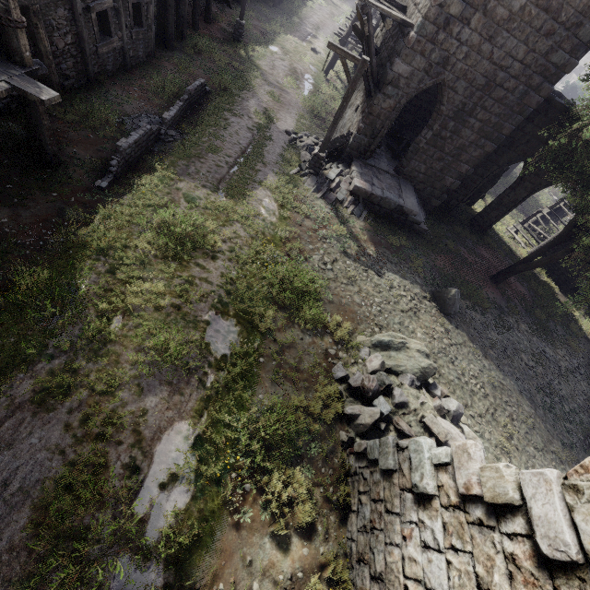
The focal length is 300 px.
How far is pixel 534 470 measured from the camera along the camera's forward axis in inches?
119

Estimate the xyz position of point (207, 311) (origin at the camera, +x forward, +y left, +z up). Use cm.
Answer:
(714, 211, -39)

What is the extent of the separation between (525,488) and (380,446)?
259 centimetres

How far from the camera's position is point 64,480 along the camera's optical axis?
171 inches

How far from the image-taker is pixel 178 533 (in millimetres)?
4551

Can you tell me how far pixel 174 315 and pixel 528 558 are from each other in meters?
6.68

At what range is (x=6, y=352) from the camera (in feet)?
16.6

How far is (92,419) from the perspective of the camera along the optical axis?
16.4 feet

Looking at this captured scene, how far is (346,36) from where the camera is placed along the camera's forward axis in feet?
73.7

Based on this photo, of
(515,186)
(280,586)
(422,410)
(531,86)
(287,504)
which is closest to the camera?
(280,586)

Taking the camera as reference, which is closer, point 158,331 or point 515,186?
point 158,331

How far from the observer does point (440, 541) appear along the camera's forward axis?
149 inches

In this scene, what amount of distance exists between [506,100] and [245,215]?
11.6 meters

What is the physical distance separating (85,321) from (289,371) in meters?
4.38

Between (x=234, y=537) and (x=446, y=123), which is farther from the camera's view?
(x=446, y=123)

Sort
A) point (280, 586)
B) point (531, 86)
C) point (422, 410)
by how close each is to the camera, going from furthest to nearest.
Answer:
point (531, 86) → point (422, 410) → point (280, 586)

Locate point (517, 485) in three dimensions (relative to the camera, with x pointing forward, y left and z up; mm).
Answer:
(3166, -2389, -2043)

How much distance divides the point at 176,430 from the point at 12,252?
518 centimetres

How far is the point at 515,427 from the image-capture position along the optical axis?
31.1ft

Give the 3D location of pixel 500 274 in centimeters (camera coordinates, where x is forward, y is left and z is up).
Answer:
(1483, -1031, 104)

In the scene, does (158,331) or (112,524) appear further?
(158,331)

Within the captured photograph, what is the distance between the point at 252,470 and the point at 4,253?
6608 millimetres

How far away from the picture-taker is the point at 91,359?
18.1 feet
